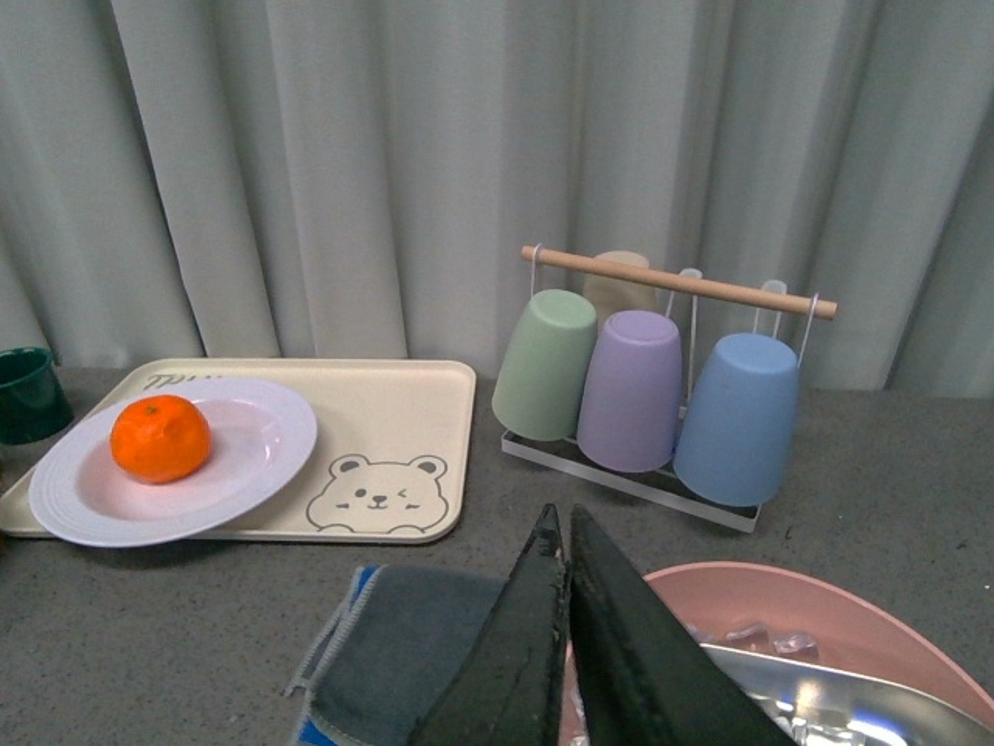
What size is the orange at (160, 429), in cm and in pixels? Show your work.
True size ≈ 7.4 cm
Endpoints: (160, 395), (160, 482)
Apparent size = 482 - 395 = 87 px
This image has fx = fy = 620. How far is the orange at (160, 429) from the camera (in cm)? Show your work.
Depth = focal length × true size / apparent size = 620 × 7.4 / 87 = 52.7 cm
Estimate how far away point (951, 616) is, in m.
0.418
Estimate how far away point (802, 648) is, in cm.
30.8
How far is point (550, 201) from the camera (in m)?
0.596
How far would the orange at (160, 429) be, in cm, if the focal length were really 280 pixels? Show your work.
Depth = focal length × true size / apparent size = 280 × 7.4 / 87 = 23.8 cm
